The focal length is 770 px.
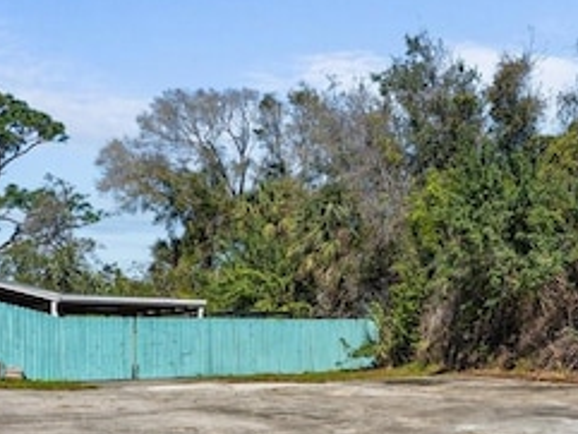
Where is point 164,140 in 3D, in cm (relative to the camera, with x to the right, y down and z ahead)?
(-542, -324, 3540)

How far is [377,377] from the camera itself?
16268mm

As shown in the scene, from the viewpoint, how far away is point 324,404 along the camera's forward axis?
1021 centimetres

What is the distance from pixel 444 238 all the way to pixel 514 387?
5458 millimetres

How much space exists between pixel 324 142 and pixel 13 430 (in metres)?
24.4

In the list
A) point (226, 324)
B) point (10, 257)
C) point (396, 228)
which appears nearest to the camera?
point (226, 324)

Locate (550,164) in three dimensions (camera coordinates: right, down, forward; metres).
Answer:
(6.53, -1.28, 18.99)

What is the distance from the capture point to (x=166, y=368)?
57.6 ft

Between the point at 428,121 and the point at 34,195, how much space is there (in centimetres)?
1775

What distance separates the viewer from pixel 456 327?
681 inches

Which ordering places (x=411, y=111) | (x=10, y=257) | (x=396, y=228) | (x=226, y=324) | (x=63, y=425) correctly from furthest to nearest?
(x=10, y=257) → (x=411, y=111) → (x=396, y=228) → (x=226, y=324) → (x=63, y=425)

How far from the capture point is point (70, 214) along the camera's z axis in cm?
3469

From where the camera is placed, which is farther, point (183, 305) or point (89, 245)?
point (89, 245)

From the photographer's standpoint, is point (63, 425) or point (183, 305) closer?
point (63, 425)

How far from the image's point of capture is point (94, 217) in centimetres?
3524

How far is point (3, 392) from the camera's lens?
10763 mm

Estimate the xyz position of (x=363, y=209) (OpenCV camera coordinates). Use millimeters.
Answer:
(2162, -154, 22017)

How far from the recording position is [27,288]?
17.3 m

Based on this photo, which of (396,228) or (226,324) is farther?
(396,228)

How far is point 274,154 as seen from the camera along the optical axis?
3447 cm

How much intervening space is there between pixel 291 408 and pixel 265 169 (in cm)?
2534

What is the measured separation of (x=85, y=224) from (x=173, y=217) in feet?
12.8

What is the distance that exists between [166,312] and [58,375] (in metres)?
6.96
